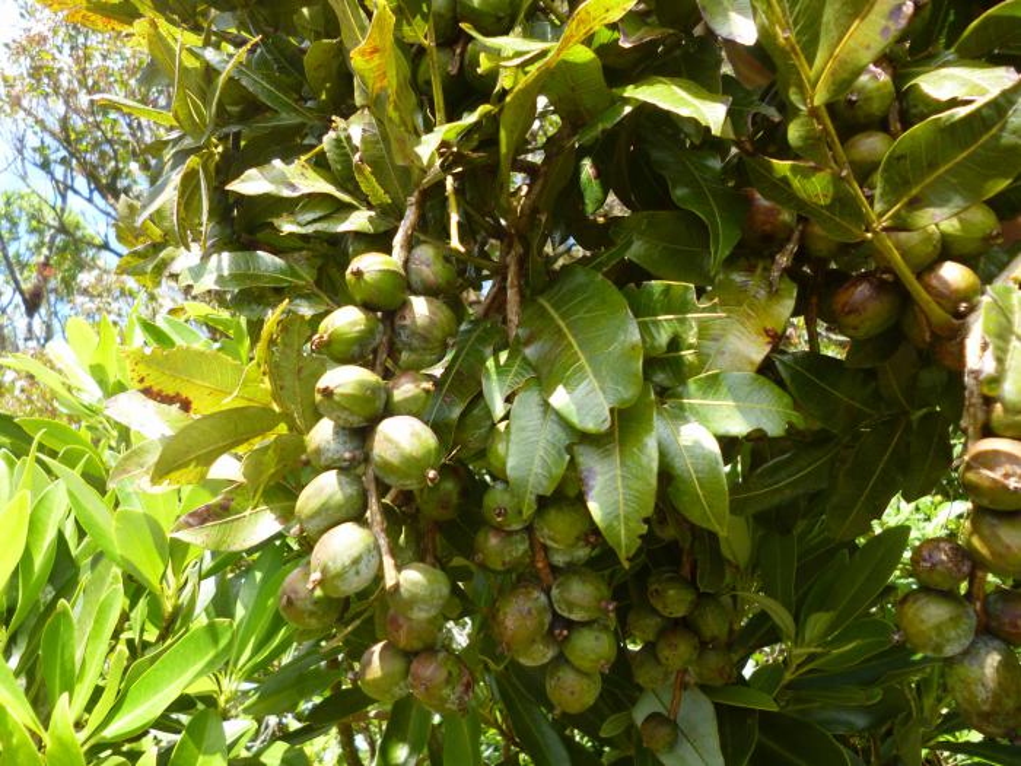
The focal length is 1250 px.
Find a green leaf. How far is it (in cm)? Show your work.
Pixel: (622, 474)
Edges: (620, 559), (646, 385)
Span in the image = sqrt((646 - 620)^2 + (559 - 385)^2) = 176 px
True span ≈ 6.9 cm
Distance = focal length * true span / span in the image = 1250 * 6.9 / 176 = 49.0 cm
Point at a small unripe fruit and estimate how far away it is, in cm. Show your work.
Pixel: (935, 622)
Edges: (897, 607), (973, 635)
Span in the image = sqrt((973 - 897)^2 + (635 - 607)^2) = 81 px
True span ≈ 3.2 cm
Distance = focal length * true span / span in the image = 1250 * 3.2 / 81 = 49.4 cm
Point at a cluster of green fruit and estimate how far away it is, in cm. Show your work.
Pixel: (384, 454)
Edges: (379, 253), (379, 699)
Span in the image = 699 - 253 = 446 px
True span ≈ 18.1 cm
Distance = focal length * true span / span in the image = 1250 * 18.1 / 446 = 50.7 cm
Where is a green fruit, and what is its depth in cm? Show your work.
Pixel: (344, 561)
Edges: (324, 593), (365, 528)
Span in the image = sqrt((365 - 324)^2 + (593 - 528)^2) = 77 px
True span ≈ 3.0 cm
Distance = focal length * true span / span in the image = 1250 * 3.0 / 77 = 48.7 cm
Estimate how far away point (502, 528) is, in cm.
53.6
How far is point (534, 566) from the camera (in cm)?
55.4
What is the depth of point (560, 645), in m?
0.555
